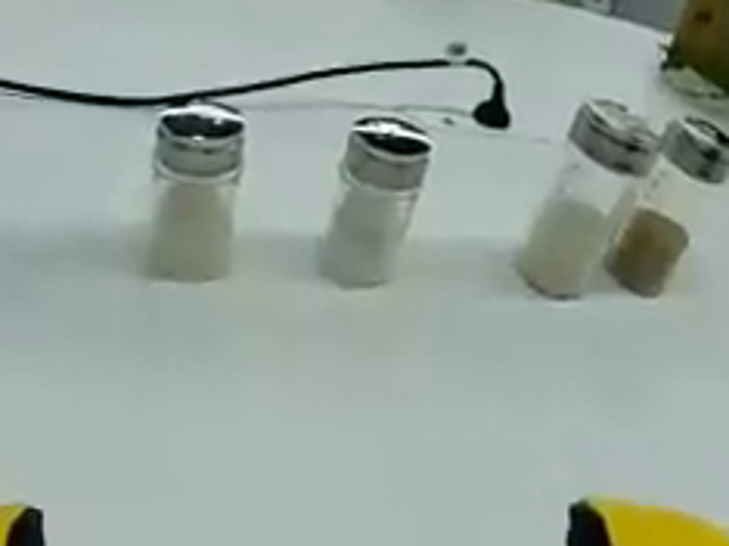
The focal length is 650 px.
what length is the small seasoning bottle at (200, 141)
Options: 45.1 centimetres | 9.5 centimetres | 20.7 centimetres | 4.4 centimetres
9.5 centimetres
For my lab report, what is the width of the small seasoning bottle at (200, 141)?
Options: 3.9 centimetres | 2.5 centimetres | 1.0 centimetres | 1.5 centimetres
3.9 centimetres
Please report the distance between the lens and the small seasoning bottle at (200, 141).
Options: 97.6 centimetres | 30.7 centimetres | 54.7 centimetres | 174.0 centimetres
30.7 centimetres
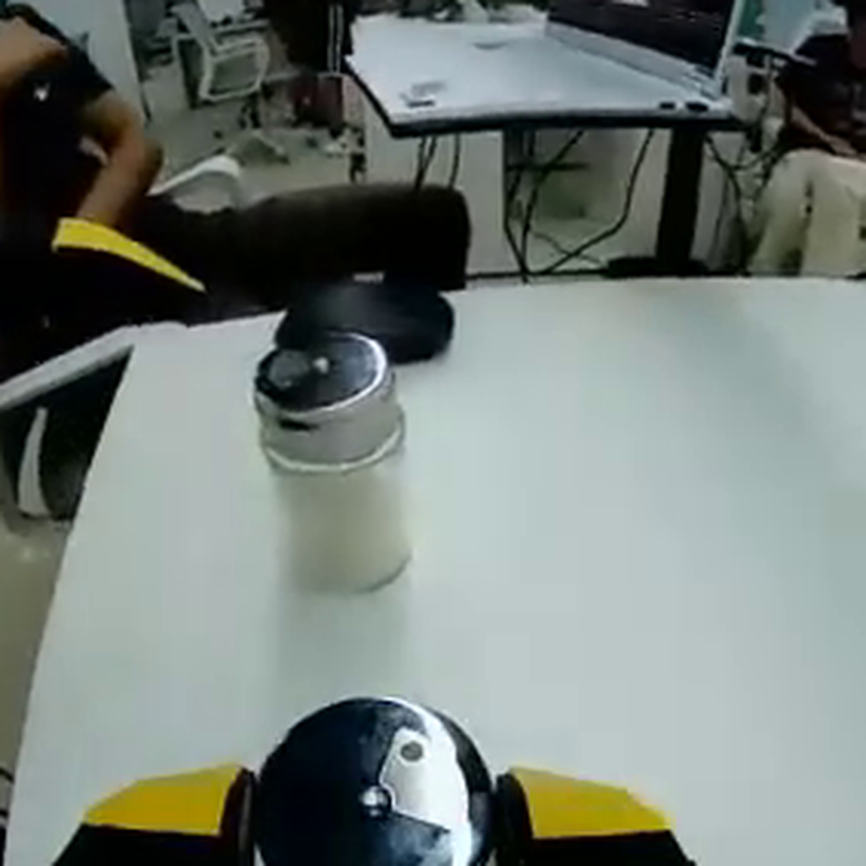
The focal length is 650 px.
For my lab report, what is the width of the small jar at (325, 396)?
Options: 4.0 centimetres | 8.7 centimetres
4.0 centimetres
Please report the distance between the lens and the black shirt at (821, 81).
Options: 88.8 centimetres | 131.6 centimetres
131.6 centimetres
